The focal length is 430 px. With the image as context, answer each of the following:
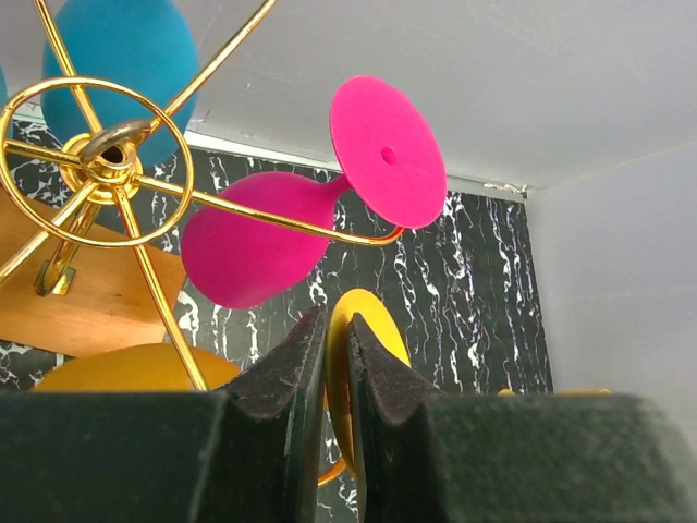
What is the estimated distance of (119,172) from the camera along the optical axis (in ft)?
0.426

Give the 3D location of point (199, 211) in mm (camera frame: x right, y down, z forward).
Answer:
(-94, -35, 285)

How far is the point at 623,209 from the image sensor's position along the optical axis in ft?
2.605

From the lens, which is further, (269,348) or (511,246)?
(511,246)

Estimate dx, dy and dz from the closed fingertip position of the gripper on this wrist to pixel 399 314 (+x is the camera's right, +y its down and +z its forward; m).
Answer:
(0.088, 0.055, 0.481)

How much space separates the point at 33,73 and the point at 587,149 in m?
0.788

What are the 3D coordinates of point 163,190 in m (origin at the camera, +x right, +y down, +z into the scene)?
(-0.061, -0.026, 0.148)

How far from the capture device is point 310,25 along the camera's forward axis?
1.218ft

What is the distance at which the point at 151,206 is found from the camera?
1.478ft

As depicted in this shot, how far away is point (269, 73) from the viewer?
1.401 ft

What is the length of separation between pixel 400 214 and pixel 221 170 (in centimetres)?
36.9

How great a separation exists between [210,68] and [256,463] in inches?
5.96

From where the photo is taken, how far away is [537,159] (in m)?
0.759

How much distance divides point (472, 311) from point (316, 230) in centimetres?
61.4

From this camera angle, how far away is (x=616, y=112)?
1.994 ft

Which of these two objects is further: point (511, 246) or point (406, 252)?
point (511, 246)

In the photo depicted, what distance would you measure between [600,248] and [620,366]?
22.2 centimetres

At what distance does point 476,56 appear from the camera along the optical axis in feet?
1.456

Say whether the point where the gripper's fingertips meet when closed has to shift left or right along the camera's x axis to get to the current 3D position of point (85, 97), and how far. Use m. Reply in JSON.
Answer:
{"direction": "left", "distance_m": 0.080}

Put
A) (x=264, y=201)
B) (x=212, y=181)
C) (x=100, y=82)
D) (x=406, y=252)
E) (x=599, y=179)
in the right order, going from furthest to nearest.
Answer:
(x=599, y=179), (x=406, y=252), (x=212, y=181), (x=264, y=201), (x=100, y=82)

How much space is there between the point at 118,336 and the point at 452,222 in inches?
21.59

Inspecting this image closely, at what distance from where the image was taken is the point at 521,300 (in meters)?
0.824

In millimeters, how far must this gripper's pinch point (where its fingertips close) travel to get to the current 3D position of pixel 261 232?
109

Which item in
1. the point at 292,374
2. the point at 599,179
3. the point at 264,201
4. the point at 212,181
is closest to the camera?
the point at 292,374

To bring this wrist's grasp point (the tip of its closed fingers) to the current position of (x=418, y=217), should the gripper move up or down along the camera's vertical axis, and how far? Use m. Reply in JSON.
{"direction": "up", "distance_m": 0.040}

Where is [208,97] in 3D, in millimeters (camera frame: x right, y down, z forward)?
(-139, -176, 448)

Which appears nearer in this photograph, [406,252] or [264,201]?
[264,201]
